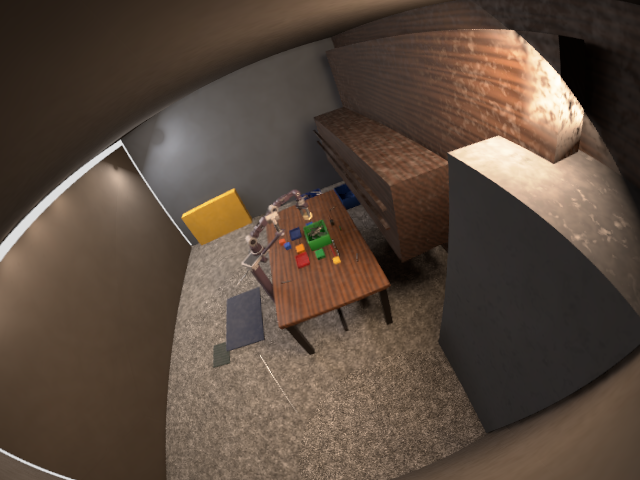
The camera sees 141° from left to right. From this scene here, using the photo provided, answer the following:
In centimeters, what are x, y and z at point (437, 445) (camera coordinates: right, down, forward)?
(92.7, 162.1, 145.0)

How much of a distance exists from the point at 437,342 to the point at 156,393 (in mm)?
3186

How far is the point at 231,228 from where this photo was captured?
4.68m

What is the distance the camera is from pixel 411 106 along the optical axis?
1626 mm

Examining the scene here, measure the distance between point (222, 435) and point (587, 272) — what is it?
2976 millimetres

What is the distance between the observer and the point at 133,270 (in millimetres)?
2885

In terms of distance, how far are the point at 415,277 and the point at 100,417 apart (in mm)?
3622

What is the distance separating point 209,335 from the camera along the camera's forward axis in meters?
3.03

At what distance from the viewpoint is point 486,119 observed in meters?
0.98

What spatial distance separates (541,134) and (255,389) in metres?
2.96

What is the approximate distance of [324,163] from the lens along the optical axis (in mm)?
4498

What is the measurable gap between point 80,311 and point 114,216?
1524mm

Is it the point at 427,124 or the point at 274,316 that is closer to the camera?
the point at 427,124

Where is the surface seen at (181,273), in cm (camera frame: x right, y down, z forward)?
(-243.4, 58.9, 410.2)

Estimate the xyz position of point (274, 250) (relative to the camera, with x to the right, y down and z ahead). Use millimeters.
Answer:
(-485, 112, 2739)

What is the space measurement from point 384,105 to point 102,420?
3952 millimetres

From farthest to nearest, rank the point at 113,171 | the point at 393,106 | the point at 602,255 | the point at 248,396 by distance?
the point at 113,171 → the point at 248,396 → the point at 393,106 → the point at 602,255

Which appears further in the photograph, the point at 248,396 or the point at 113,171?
the point at 113,171

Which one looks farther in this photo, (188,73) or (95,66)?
(188,73)

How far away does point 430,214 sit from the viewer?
1.64 metres

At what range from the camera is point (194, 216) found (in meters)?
4.34

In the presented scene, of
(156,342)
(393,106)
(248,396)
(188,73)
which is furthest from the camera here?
(156,342)

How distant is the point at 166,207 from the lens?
13.873 feet
